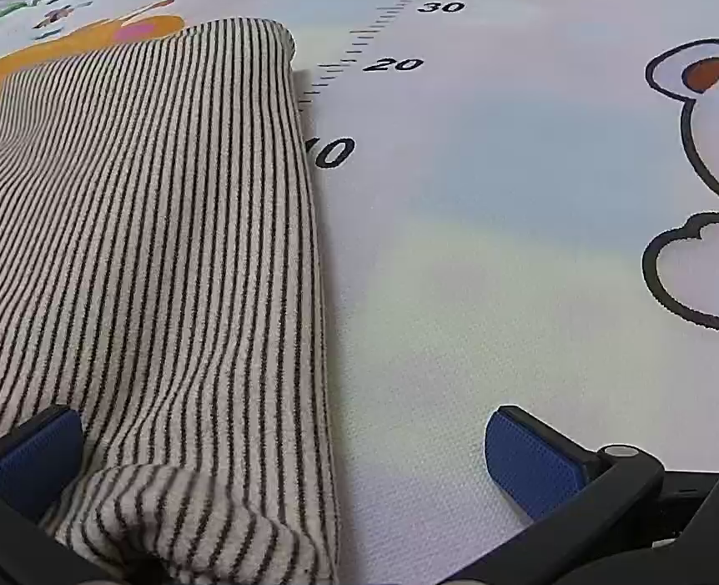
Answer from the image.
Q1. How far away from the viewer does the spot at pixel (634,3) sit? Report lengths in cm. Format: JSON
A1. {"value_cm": 35.4}

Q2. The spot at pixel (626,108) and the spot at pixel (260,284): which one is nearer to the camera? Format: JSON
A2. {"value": "spot at pixel (260,284)"}

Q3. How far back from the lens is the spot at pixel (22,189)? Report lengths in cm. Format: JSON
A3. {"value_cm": 19.5}

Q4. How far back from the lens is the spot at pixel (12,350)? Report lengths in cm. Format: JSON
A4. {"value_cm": 14.6}

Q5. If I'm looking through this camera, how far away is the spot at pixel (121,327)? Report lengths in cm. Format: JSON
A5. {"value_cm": 15.4}

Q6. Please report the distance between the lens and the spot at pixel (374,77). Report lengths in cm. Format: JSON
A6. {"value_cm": 31.7}

